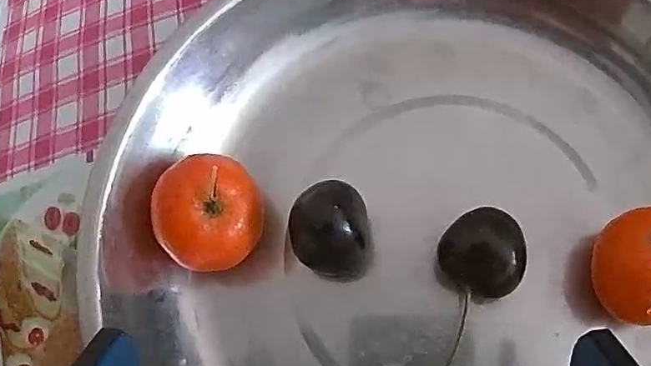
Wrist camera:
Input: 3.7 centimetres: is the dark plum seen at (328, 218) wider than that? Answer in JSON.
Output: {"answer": false}
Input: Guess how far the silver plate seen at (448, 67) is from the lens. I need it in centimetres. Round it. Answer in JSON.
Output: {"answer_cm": 19}
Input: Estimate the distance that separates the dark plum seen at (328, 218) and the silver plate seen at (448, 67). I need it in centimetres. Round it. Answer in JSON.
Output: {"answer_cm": 8}
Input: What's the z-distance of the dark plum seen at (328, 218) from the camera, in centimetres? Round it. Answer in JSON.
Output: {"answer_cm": 15}
